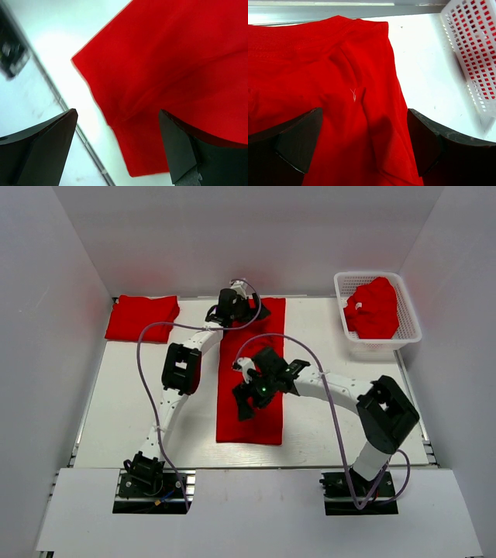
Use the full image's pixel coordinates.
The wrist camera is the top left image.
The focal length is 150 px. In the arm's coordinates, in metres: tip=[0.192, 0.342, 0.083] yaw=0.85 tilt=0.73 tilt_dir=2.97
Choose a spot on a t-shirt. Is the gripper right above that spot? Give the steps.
T-shirt: pixel (174, 70)
Where the gripper would land: (139, 95)
Offset right in the image ≈ 0.043 m
Offset up in the image ≈ 0.038 m
Image right, in the arm's axes = (cos(yaw), sin(yaw)) = (cos(0.85), sin(0.85)) = (0.660, 0.751)
Image up, in the arm's axes = (-sin(yaw), cos(yaw)) = (-0.751, 0.660)
Move = offset right · image right + offset up · image up = 0.043 · (0.660, 0.751) + 0.038 · (-0.751, 0.660) = (0.000, 0.057) m
Target = tip + move = (0.192, 0.342) + (0.000, 0.057) = (0.192, 0.399) m
Length of the move = √(0.000² + 0.057²) = 0.057 m
Lined up (within 0.02 m)? 0.057 ≥ 0.02, so no
